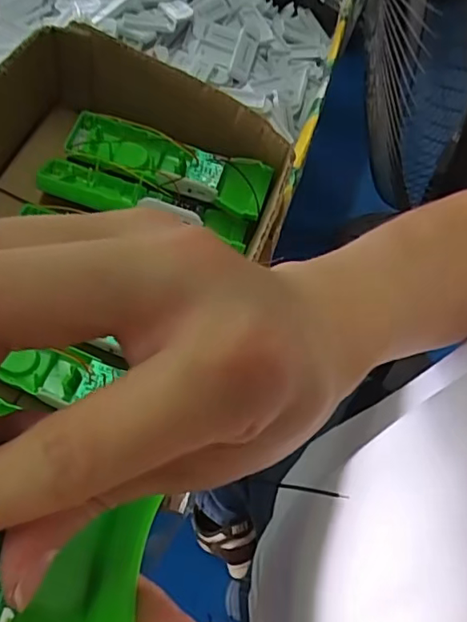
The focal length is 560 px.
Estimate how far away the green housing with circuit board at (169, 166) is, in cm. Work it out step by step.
Opposite edges: (71, 130), (267, 196)
Physical size ≈ 16.3 cm
Size in pixels = sqrt((267 - 71)^2 + (196 - 130)^2) = 207 px
Distance = focal length * physical size / size in pixels = 560 * 16.3 / 207 = 44.1 cm
